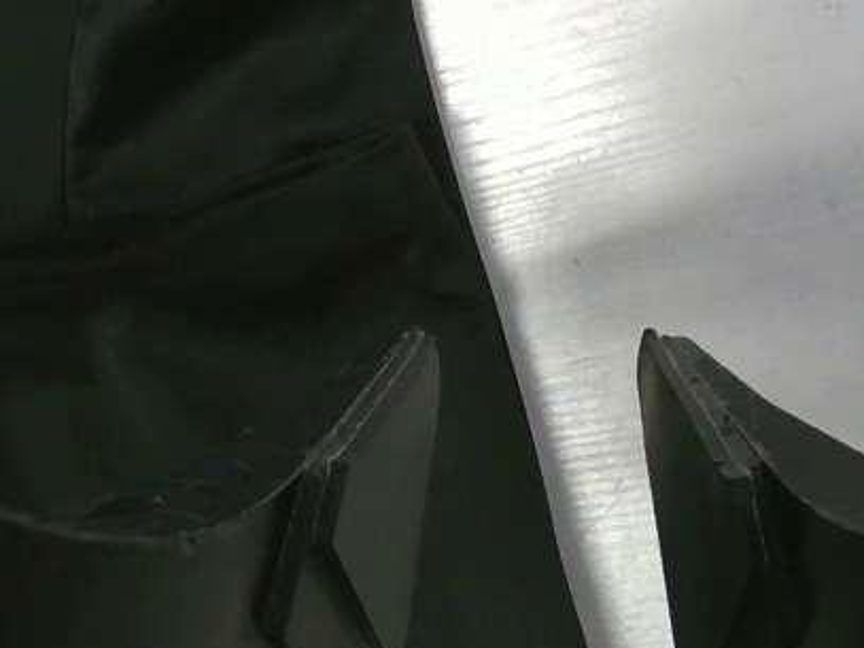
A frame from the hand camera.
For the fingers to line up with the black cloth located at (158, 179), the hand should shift 0.090 metres to the left.
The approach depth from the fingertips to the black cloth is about 0.059 metres.
